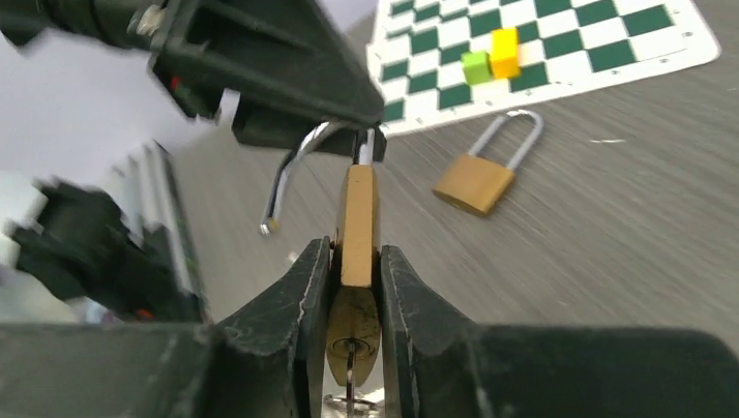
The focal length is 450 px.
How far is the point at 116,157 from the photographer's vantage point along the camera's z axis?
0.689m

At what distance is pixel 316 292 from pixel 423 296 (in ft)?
0.077

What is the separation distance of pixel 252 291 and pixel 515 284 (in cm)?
24.4

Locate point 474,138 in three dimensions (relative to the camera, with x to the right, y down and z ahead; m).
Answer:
(0.100, -0.067, 0.425)

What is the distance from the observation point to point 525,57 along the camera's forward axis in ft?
1.503

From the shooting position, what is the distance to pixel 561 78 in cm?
42.1

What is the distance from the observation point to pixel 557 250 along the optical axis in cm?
32.6

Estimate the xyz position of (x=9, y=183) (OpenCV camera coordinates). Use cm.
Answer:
(-29.8, -2.1, 36.4)

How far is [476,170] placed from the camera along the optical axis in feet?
1.250

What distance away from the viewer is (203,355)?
0.114 feet

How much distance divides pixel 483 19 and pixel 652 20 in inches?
6.97

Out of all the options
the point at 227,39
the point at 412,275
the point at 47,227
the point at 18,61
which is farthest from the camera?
the point at 18,61

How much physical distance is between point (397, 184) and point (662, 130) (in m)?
0.221

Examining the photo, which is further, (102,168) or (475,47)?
(102,168)

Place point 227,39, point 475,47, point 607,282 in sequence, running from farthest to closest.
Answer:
point 475,47
point 607,282
point 227,39

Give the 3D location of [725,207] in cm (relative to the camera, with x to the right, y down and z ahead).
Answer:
(23.4, -0.1, 29.4)

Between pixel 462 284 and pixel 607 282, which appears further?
pixel 462 284

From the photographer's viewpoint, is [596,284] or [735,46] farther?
[735,46]

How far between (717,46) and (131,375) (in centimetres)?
48.0

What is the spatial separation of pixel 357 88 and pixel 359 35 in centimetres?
49.8

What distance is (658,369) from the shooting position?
33mm

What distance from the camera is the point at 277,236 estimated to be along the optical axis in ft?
1.509

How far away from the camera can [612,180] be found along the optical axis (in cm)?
34.0
